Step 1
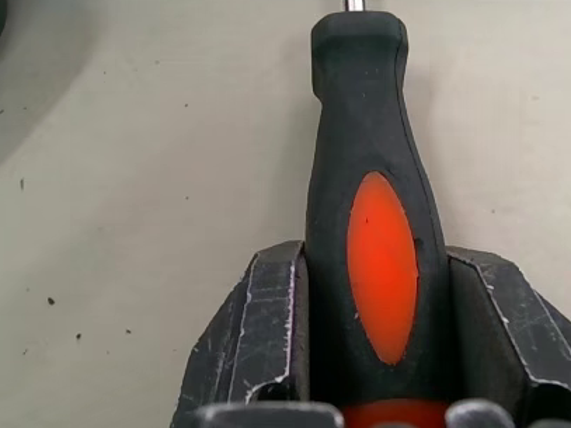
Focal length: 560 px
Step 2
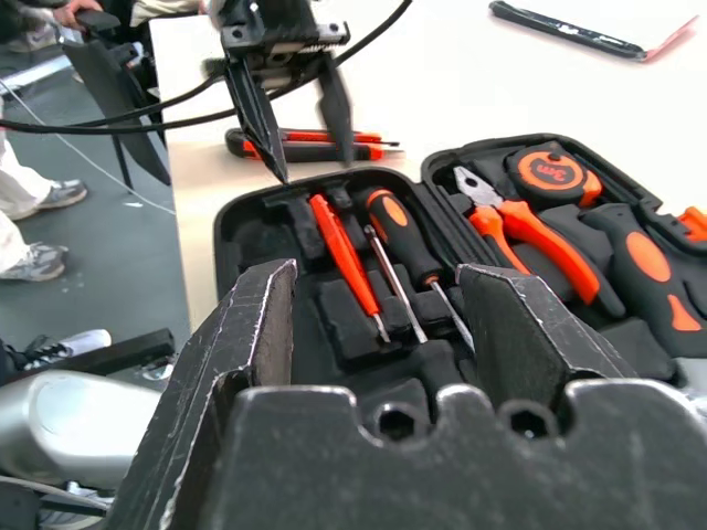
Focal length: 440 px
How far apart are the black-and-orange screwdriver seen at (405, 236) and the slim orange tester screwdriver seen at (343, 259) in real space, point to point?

approx. 43mm

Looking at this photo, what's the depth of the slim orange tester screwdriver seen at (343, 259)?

approx. 264mm

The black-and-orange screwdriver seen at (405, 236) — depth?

approx. 279mm

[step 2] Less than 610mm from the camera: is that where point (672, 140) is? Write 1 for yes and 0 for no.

1

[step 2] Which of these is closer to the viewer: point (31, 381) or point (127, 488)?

point (127, 488)

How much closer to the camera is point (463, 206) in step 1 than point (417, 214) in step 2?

190mm

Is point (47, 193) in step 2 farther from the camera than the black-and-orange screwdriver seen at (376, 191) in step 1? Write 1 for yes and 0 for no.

1

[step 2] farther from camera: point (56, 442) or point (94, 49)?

point (94, 49)

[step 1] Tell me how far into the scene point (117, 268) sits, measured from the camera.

approx. 109mm

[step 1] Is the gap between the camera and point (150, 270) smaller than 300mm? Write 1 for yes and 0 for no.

1

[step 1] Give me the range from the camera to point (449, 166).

approx. 112mm

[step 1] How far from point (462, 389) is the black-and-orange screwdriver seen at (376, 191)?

approx. 35mm

